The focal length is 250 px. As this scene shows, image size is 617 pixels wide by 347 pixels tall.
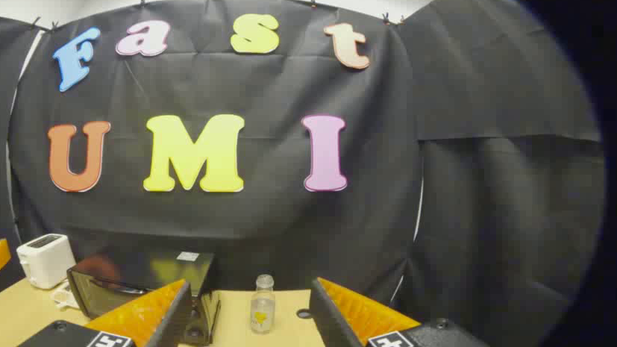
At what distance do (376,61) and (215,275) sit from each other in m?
1.14

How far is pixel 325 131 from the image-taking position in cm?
86.9

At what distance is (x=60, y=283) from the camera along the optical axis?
0.38m

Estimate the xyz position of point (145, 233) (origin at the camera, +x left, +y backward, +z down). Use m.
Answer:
(0.561, -0.672, 0.239)

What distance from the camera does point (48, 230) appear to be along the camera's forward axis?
52.0 centimetres

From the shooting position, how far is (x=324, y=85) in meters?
0.90

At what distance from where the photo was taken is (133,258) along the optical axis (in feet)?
1.47

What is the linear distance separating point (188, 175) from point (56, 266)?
0.64m

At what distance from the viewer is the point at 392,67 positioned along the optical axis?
3.201 feet

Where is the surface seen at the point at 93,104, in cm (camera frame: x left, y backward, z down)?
(79.6, -61.1, -34.0)

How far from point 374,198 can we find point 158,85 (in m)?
0.95

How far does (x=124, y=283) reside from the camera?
1.068 feet

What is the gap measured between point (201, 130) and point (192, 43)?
0.45 m

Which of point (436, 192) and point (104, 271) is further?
point (436, 192)

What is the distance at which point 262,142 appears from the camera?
2.703 feet

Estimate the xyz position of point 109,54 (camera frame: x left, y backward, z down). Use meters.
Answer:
(0.775, -0.624, -0.617)

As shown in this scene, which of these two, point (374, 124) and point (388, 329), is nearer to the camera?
point (388, 329)

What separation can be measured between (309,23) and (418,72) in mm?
546

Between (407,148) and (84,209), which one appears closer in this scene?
(84,209)

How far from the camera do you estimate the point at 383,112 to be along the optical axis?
3.116 ft

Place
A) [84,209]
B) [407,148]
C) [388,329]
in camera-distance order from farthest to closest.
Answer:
[407,148], [84,209], [388,329]

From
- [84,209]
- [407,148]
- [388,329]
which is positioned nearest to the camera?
[388,329]

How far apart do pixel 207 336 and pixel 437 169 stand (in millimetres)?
973
